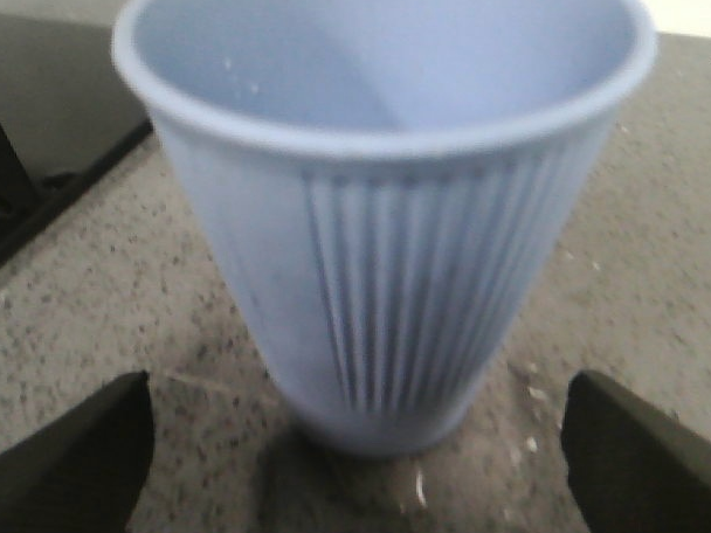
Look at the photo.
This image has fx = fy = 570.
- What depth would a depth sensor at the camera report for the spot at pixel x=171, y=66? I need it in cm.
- Roughly 9.5cm.
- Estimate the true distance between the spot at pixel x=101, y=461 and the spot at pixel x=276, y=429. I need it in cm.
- Roughly 7.7cm.
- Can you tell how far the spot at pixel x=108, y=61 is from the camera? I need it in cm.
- Roughly 29.8cm.
